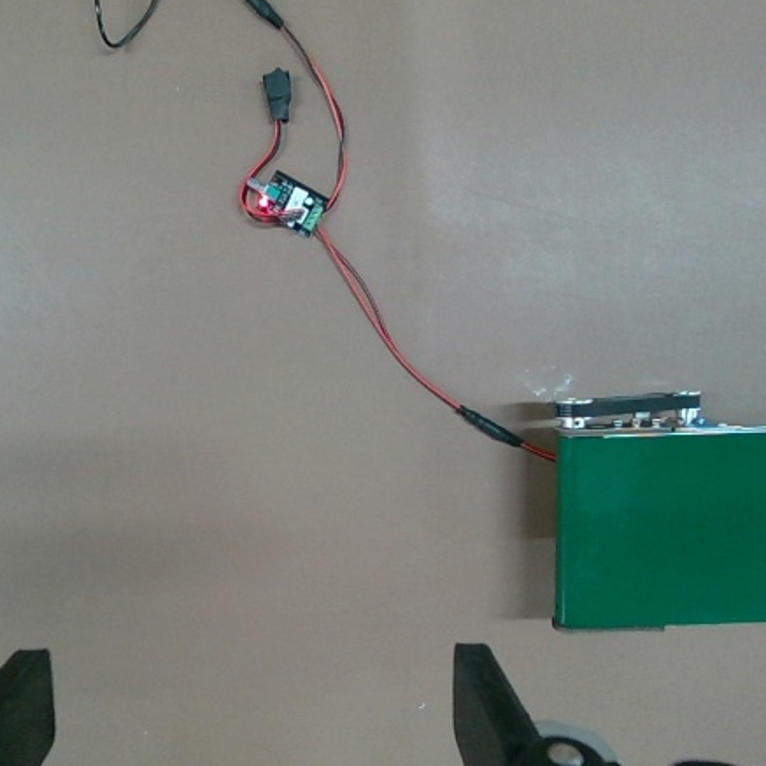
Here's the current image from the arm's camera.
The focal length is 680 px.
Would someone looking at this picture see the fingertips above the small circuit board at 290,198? No
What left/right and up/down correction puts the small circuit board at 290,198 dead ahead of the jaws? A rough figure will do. 0 centimeters to the right / 19 centimeters up
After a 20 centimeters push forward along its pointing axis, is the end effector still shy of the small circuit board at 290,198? Yes
